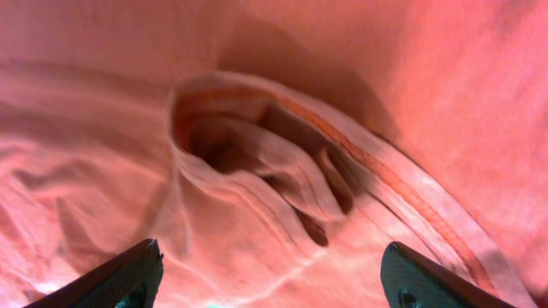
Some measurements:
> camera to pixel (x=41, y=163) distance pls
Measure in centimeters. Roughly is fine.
Looks like 24 cm.
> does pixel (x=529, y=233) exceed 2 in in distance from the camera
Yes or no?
Yes
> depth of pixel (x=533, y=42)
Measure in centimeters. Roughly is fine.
Around 8 cm.
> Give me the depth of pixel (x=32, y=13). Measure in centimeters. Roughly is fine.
That's 18 cm.
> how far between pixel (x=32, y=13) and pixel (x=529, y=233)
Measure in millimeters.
That's roughly 288 mm.
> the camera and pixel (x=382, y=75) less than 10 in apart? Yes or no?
Yes
